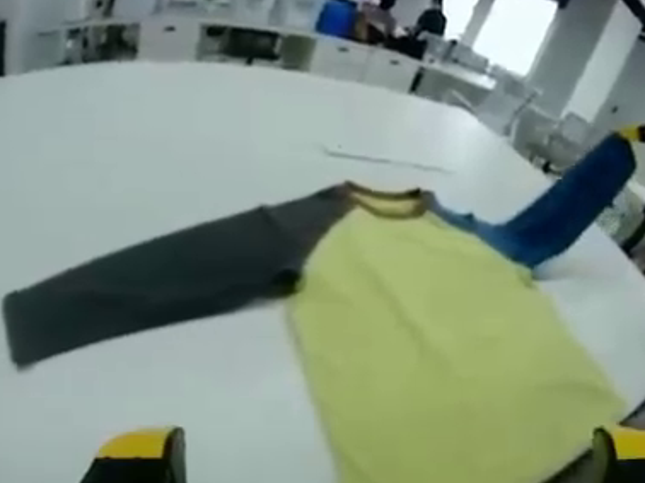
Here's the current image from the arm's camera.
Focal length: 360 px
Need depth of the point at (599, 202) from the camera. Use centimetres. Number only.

42.9

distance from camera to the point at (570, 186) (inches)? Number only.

17.8

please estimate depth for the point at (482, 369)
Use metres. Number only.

0.321

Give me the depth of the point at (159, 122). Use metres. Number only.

0.599

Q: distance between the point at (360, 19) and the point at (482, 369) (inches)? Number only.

102.2

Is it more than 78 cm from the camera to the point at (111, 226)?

no

